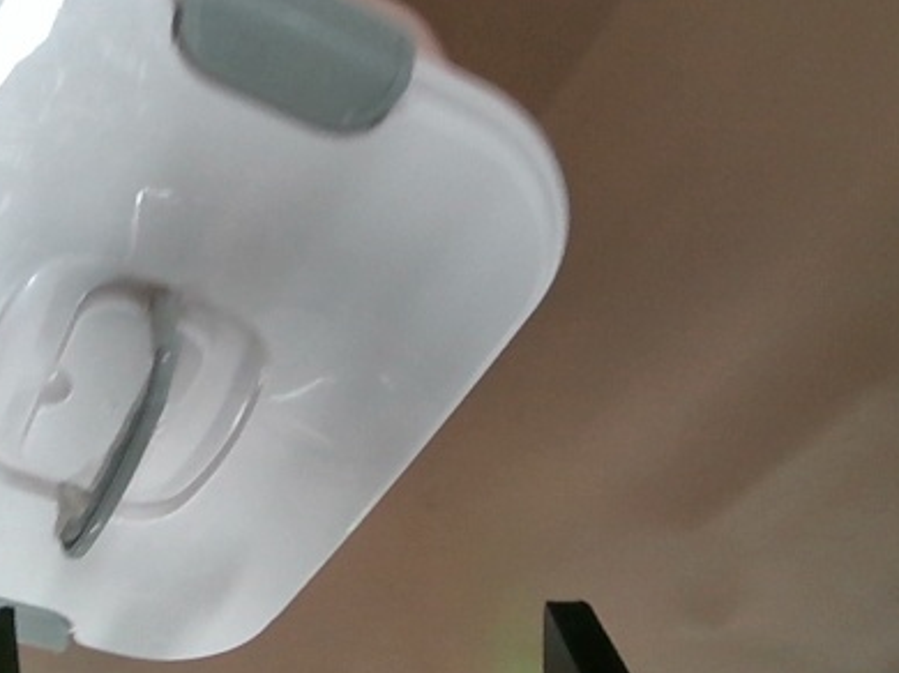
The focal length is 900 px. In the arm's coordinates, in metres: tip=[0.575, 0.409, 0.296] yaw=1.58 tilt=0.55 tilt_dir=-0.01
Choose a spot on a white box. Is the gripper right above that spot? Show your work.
White box: at (289, 224)
Where the gripper would land: (301, 203)
Error right in the picture ≈ -0.004 m
Error up in the picture ≈ -0.009 m
Picture right, in the arm's axes = (cos(yaw), sin(yaw)) = (cos(1.58), sin(1.58)) = (-0.009, 1.000)
Picture up, in the arm's axes = (-sin(yaw), cos(yaw)) = (-1.000, -0.009)
Move = error right · picture right + error up · picture up = -0.004 · (-0.009, 1.000) + (-0.009) · (-1.000, -0.009) = (0.009, -0.004) m
Goal = tip + move = (0.575, 0.409) + (0.009, -0.004) = (0.584, 0.405) m
Length of the move = √(0.009² + (-0.004)²) = 0.010 m
Lined up (within 0.02 m)? 0.010 < 0.02, so yes
